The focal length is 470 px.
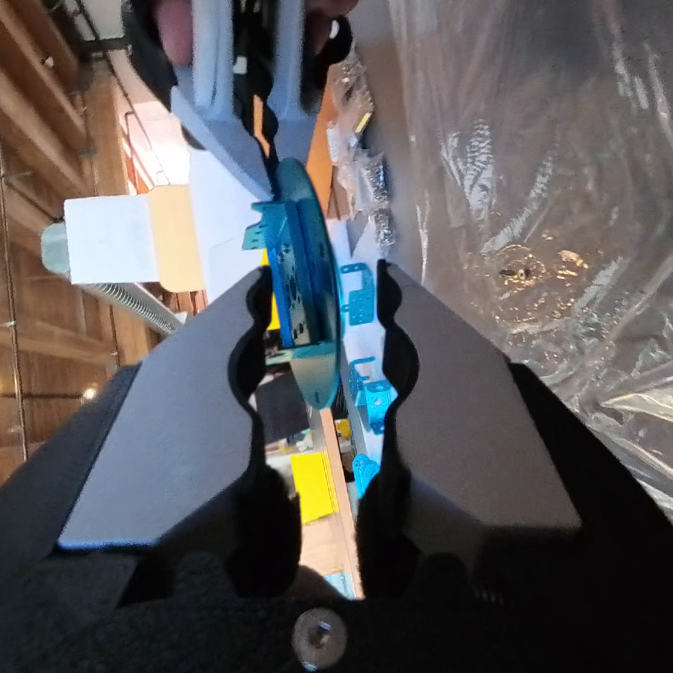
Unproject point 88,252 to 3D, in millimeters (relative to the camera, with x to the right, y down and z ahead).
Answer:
(-679, -234, 1255)

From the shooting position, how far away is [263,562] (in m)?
0.13

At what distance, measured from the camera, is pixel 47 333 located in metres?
4.93

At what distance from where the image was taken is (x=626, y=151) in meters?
0.13

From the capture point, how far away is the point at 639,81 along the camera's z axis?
12.3 cm

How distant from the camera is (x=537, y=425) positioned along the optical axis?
0.08 m

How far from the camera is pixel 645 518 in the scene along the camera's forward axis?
0.223ft

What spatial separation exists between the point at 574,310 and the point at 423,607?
0.14m

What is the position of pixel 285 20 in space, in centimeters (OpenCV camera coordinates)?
(-1.9, -11.5, 16.3)

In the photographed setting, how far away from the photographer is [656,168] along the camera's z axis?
4.87 inches

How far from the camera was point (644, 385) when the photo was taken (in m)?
0.14

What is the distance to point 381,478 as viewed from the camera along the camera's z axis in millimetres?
85

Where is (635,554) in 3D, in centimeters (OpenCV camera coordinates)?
(3.9, 2.8, 6.4)

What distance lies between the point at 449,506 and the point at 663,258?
4.12 inches
